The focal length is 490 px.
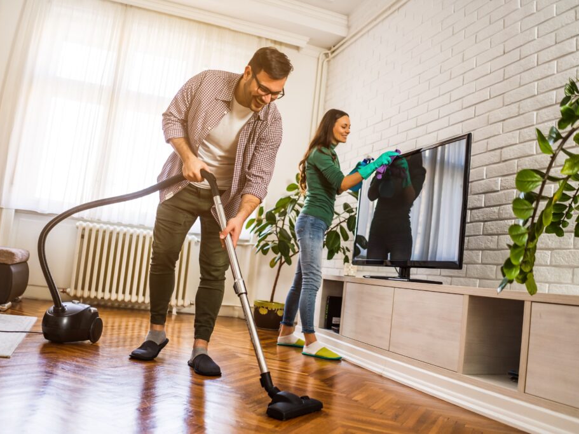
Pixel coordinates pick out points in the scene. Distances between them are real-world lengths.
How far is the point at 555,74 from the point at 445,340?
1.38 meters

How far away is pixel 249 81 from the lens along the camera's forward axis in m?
2.02

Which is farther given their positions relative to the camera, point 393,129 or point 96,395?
point 393,129

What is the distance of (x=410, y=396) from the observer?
2.15 metres

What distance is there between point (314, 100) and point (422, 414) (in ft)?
12.6

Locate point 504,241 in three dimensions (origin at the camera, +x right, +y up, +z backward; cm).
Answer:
(111, -12, -252)

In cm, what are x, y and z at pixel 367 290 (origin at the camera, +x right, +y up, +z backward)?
(46, -43, -287)

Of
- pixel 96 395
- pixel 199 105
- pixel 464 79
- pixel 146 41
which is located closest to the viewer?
pixel 96 395

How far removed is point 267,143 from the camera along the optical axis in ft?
7.15

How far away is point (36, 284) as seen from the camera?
431cm

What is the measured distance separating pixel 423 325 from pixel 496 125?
1186mm

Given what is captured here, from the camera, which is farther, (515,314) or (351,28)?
(351,28)

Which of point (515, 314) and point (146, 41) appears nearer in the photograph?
point (515, 314)

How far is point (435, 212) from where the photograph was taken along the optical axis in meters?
2.65

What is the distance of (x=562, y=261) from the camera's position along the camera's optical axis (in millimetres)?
2165

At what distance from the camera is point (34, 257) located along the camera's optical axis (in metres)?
4.31

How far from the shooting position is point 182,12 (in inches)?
184

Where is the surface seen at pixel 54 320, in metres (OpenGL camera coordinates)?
(-1.10, -0.49, -2.29)

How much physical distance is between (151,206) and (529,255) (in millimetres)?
4006

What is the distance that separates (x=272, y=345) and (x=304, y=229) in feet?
2.65

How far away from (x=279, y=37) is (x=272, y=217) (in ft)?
6.45

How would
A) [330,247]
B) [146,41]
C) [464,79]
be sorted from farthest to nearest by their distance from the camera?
[146,41] > [330,247] > [464,79]

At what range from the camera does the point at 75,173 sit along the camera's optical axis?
4357 millimetres
